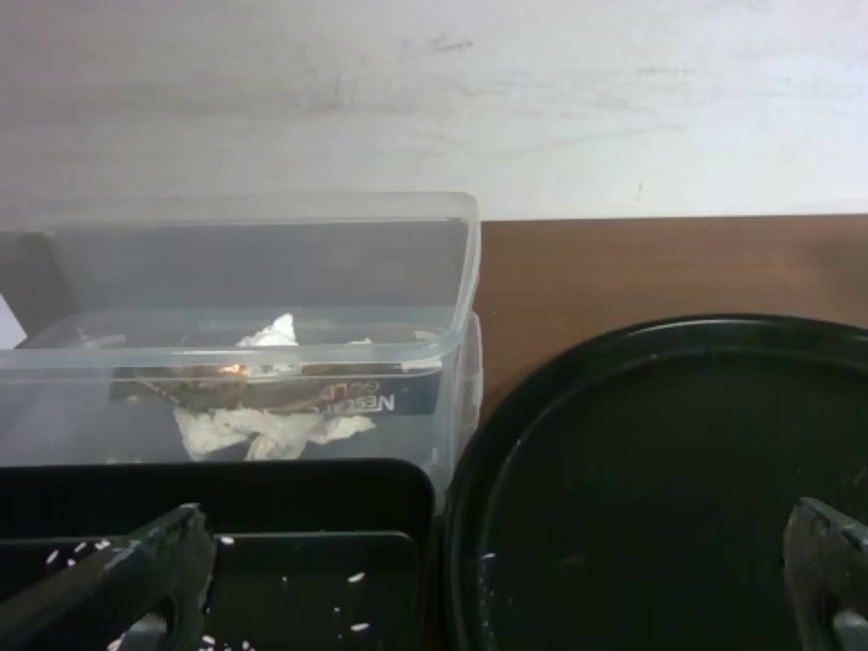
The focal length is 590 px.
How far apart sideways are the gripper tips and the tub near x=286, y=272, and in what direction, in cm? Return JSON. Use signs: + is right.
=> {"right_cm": -15.8}
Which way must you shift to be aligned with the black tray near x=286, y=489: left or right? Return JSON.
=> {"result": "left"}
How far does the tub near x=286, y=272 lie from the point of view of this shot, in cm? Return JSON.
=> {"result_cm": 42.3}
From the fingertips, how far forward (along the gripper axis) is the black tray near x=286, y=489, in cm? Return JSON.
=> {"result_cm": 14.5}
